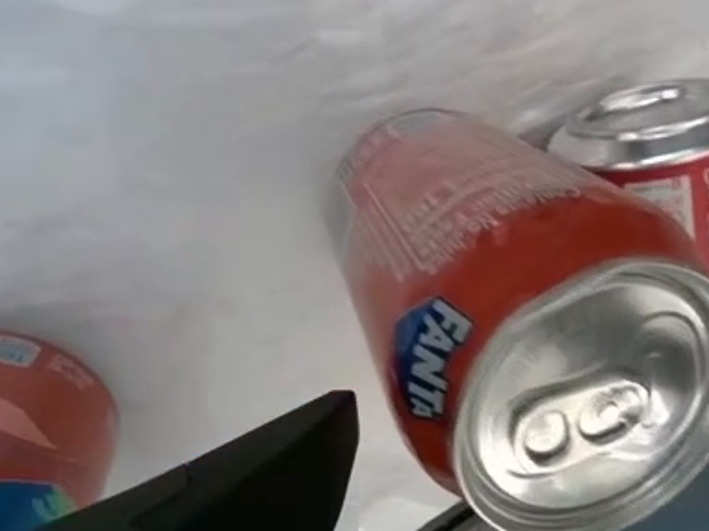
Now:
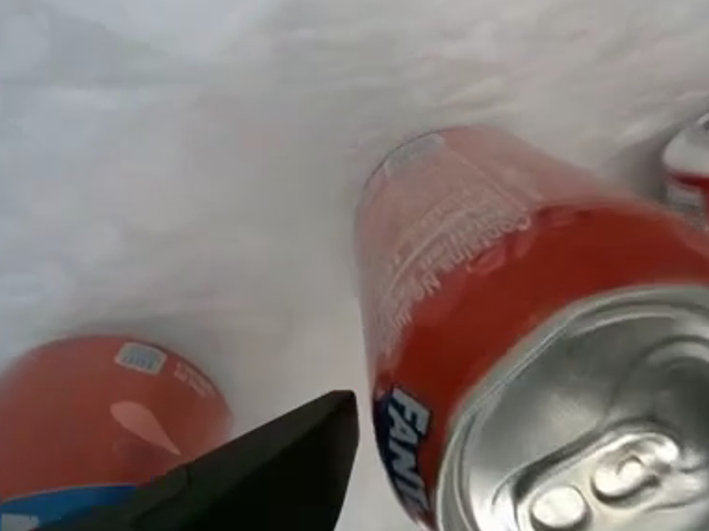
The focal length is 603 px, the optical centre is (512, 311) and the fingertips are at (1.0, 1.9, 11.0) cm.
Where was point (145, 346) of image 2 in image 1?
[16, 338]
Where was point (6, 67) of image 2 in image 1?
out of view
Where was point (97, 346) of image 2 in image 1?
out of view
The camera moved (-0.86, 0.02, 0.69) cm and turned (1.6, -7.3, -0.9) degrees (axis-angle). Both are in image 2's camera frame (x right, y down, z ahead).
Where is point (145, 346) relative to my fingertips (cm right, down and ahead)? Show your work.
In image 1: (16, 338)
Lens distortion: small, but there's too little parallax to triangulate reliably
Depth: about 17.3 cm
Right of the camera = (x - centre x) * depth / focal length = (145 - 512) * 17.3 / 603 = -10.5 cm
Down from the camera = (y - centre y) * depth / focal length = (346 - 311) * 17.3 / 603 = 1.0 cm
From the fingertips = (right, down, depth) - fingertips = (-10.5, 1.0, 17.3) - (1.0, 1.9, 11.0) = (-11.5, -0.9, 6.3) cm
Would closing now pinch that exact spot? no
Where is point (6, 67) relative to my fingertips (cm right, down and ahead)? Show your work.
In image 1: out of view, so can't triangulate
Depth: about 14.9 cm
Right of the camera: about -12.7 cm
Down from the camera: about -6.1 cm
From the fingertips = (right, down, depth) - fingertips = (-12.7, -6.1, 14.9) - (1.0, 1.9, 11.0) = (-13.7, -8.0, 3.9) cm
Would closing now pinch that exact spot? no
